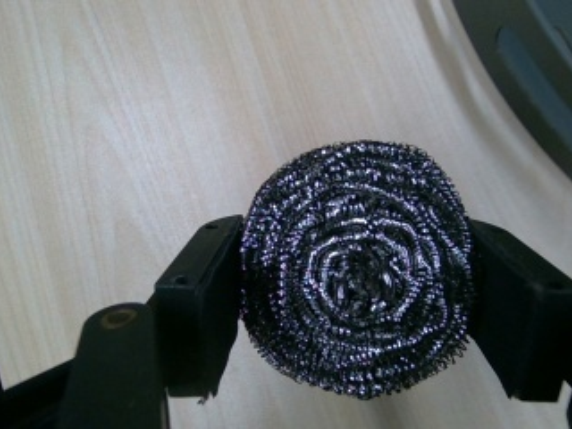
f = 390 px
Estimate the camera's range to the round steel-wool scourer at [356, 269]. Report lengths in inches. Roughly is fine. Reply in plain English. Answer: From the viewpoint of this photo, the round steel-wool scourer at [356, 269] is 3 in away.
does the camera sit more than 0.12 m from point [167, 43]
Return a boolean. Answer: true
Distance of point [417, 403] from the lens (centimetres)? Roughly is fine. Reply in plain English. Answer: The range from the camera to point [417, 403] is 15 cm.
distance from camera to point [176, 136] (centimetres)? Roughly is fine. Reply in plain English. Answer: The distance from the camera to point [176, 136] is 17 cm.
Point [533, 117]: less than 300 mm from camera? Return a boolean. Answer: true
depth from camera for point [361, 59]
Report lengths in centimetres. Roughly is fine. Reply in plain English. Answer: Point [361, 59] appears at a camera distance of 16 cm.
